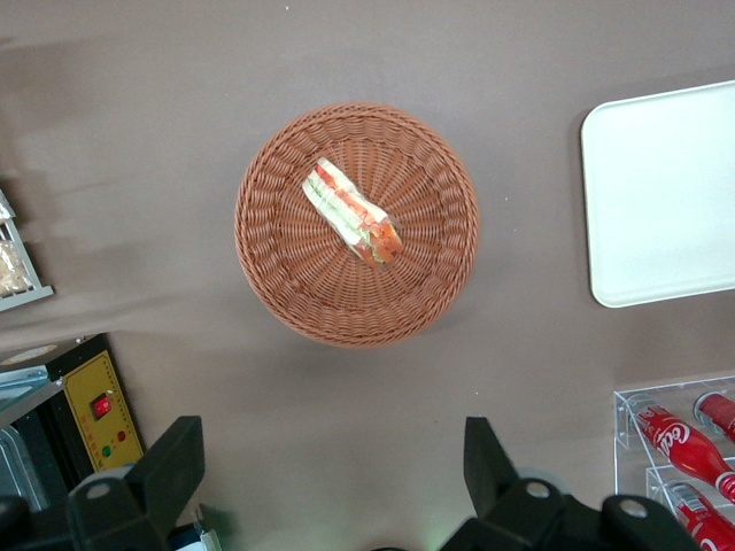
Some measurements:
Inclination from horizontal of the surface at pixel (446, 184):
60°
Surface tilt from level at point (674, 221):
1°
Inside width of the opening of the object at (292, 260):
27.4 centimeters
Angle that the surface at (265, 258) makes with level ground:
60°
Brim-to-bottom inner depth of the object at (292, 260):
4.4 centimeters
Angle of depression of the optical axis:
79°
